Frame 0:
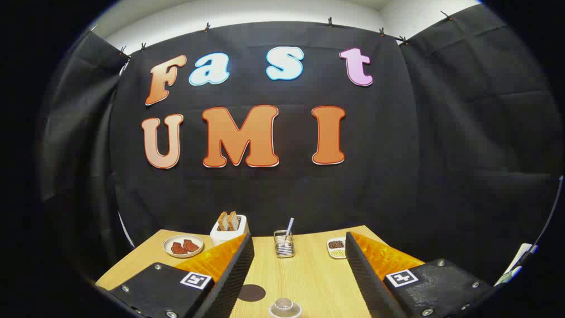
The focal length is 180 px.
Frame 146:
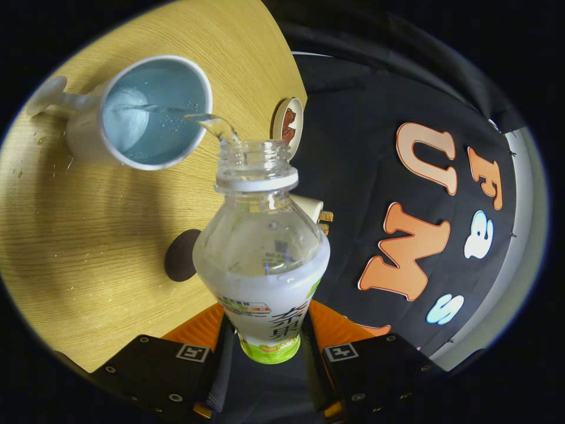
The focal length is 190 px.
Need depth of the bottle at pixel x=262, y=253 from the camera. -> 2.8 inches
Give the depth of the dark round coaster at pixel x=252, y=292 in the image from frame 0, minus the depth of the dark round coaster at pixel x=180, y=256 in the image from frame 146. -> 4.1 inches
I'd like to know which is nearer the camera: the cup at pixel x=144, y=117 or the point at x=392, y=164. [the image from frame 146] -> The cup at pixel x=144, y=117
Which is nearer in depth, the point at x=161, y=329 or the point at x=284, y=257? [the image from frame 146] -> The point at x=284, y=257
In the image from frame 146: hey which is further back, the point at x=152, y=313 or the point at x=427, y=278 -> The point at x=427, y=278
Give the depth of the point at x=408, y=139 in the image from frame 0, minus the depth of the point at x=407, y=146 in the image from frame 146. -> 8.1 inches
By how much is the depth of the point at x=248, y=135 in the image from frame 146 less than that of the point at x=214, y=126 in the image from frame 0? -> 16.0 inches
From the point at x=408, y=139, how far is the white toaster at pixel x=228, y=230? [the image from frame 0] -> 38.8 inches
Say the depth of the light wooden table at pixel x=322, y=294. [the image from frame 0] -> 15.1 inches
